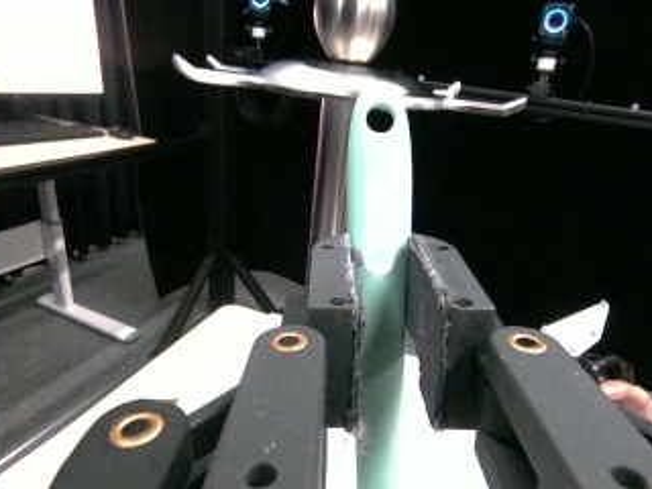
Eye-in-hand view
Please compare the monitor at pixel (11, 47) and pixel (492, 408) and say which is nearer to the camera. The closer one is pixel (492, 408).
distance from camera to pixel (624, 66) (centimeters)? Pixel (624, 66) sits about 108.7 cm away.
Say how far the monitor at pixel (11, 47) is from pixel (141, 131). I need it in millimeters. roughly 463 mm
